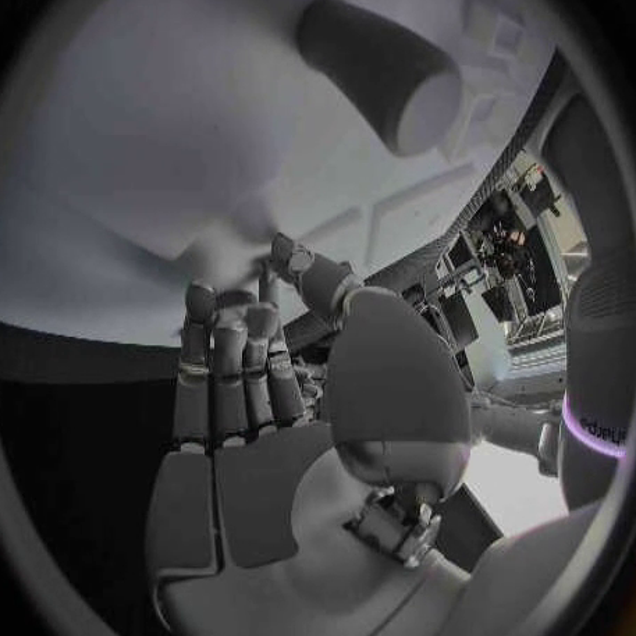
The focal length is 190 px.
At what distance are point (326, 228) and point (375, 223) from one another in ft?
0.15

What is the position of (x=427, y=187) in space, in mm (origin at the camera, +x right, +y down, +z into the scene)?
(91, -85, 124)

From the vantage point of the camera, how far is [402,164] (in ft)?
0.32

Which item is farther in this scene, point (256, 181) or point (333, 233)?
point (333, 233)

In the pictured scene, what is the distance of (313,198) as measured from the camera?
0.10m

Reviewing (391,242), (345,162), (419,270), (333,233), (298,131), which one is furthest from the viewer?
(419,270)

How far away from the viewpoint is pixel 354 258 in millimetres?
188

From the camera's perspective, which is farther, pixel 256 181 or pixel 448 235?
pixel 448 235

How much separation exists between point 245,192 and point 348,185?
6.0cm

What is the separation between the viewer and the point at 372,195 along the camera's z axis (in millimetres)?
117

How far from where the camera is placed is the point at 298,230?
0.384ft

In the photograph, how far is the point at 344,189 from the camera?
0.334 ft

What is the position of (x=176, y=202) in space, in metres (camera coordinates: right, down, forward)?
(-0.058, -0.038, 0.058)

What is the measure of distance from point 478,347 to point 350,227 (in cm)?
342.6

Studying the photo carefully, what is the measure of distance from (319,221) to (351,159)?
0.140ft

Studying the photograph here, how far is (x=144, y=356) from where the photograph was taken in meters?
0.15

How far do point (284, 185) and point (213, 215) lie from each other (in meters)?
0.04

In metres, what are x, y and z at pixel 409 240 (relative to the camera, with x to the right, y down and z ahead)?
(0.117, -0.079, 0.214)

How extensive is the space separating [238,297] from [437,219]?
0.23m

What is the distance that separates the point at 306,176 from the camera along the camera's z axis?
0.270 feet

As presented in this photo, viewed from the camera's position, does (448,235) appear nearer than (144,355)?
No

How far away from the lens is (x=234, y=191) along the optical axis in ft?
0.23

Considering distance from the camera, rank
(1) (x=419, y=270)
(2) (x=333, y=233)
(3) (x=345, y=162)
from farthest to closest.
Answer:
(1) (x=419, y=270) > (2) (x=333, y=233) > (3) (x=345, y=162)
